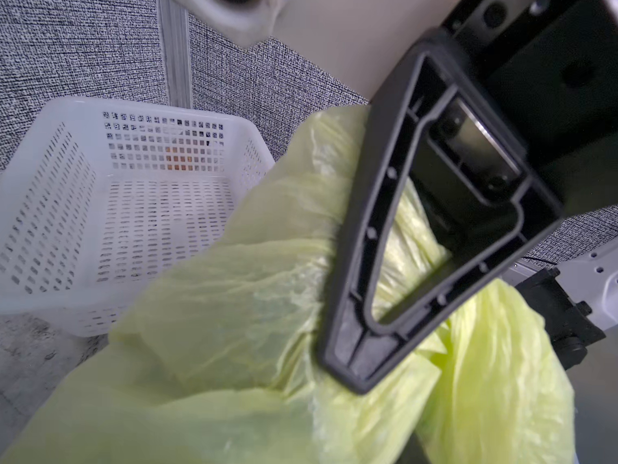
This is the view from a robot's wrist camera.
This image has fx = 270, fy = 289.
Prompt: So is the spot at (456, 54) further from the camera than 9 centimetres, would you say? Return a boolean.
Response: False

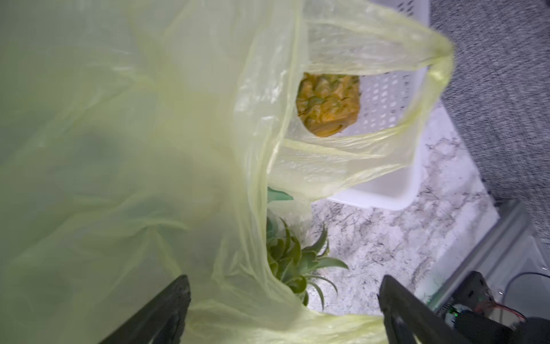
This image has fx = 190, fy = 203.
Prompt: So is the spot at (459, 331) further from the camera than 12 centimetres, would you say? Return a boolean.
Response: True

